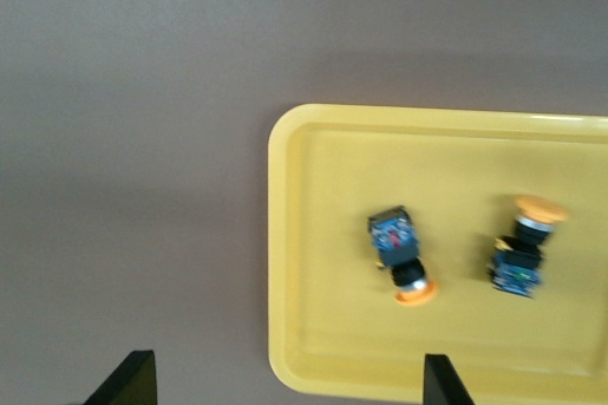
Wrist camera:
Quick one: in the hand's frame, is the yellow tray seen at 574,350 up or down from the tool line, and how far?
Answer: down by 10.9 centimeters
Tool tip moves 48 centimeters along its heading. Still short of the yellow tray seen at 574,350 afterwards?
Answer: no
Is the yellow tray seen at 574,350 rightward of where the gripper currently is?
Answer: yes
